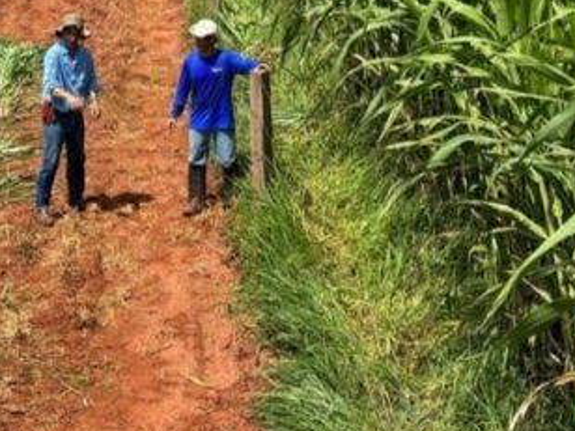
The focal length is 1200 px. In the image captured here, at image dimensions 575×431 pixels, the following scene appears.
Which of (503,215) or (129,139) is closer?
(503,215)

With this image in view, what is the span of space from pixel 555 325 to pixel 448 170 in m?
1.30

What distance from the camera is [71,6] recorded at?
14512 millimetres

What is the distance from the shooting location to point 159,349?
6.12 meters

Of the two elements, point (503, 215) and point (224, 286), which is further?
point (224, 286)

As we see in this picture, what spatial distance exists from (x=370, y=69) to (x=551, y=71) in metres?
3.95

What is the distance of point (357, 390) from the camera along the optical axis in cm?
505

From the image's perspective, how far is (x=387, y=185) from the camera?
6.64 metres

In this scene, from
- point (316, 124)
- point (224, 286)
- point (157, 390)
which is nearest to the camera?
point (157, 390)

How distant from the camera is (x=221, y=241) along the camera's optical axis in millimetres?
7449

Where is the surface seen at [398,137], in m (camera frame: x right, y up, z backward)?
(0.60, 0.43, -6.47)

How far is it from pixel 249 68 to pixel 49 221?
5.40 ft

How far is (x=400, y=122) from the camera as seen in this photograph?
6516 mm

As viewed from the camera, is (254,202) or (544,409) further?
(254,202)

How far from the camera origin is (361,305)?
230 inches

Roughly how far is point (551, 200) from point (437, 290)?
169 centimetres

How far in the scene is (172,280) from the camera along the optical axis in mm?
6942

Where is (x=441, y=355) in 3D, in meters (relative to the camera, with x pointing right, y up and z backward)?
(0.65, -0.59, -5.18)

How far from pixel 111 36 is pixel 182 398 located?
7904mm

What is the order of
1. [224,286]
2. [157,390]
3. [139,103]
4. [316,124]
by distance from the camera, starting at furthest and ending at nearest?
1. [139,103]
2. [316,124]
3. [224,286]
4. [157,390]

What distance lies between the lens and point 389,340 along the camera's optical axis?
215 inches

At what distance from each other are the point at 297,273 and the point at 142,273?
51.6 inches

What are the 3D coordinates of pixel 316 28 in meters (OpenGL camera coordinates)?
(0.17, 1.13, -7.21)
